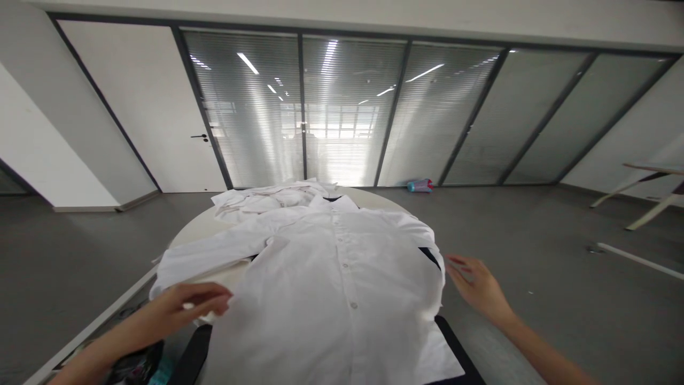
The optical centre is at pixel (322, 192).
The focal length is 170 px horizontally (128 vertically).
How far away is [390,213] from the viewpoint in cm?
60.5

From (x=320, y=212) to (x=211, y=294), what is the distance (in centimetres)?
40.5

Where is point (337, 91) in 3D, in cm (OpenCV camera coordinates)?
(37.3, -335.0, 423.1)

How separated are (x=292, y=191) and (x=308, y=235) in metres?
0.31

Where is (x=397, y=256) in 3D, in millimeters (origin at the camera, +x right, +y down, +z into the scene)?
(186, 208, 417)

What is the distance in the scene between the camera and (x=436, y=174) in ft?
8.05

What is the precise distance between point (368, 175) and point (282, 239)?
233.0 cm

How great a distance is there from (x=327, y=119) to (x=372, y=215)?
17.551 ft

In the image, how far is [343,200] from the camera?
67.3 cm

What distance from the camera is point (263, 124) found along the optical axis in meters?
3.49

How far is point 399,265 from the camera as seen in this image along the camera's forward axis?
391 mm

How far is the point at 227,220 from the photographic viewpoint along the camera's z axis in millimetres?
601

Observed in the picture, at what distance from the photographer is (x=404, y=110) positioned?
7.156 ft

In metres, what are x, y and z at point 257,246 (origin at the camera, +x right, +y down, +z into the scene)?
(-0.167, 0.184, 0.437)

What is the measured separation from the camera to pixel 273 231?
20.27 inches

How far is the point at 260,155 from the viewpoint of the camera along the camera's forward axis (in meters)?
3.08
